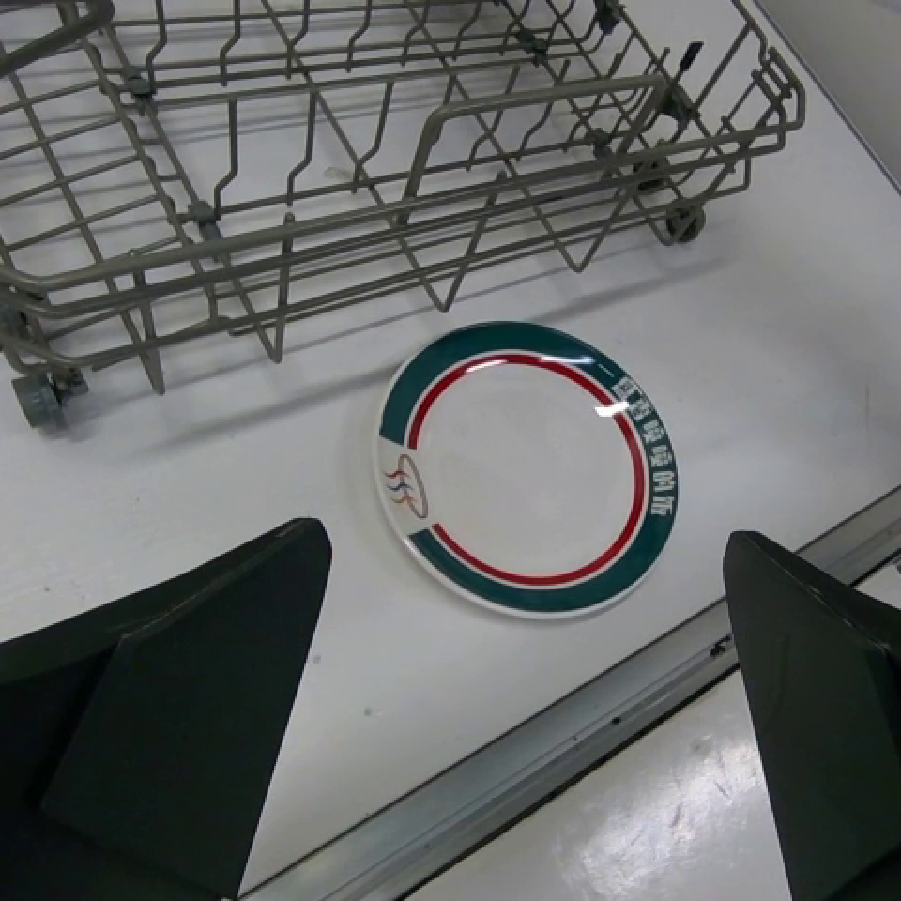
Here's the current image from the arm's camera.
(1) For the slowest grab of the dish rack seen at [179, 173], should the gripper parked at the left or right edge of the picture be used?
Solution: Right.
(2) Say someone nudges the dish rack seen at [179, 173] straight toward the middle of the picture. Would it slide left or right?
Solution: Right.
